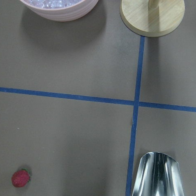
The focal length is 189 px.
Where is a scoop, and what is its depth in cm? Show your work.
Position in the image: (157, 175)
Edges: (136, 173), (180, 173)
Size in pixels = 180 - 136 = 44 px
Physical size ≈ 8.4 cm
Depth = focal length * physical size / size in pixels = 189 * 8.4 / 44 = 36.1 cm
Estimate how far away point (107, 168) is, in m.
0.380
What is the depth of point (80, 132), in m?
0.397
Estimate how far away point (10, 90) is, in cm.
42.0
